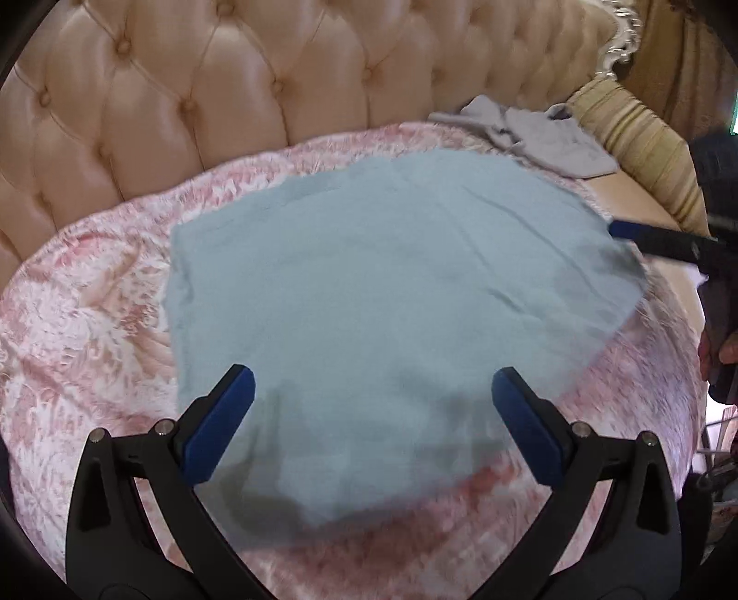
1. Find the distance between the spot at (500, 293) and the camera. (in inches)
Roughly 6.9 in
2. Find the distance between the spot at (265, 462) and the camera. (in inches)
Roughly 4.6 in
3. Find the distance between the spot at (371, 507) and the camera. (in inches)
Roughly 4.1 in
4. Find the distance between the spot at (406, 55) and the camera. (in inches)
Roughly 12.8 in
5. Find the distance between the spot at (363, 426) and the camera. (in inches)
Roughly 5.1 in
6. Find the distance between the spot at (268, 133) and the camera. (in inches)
Roughly 13.4 in
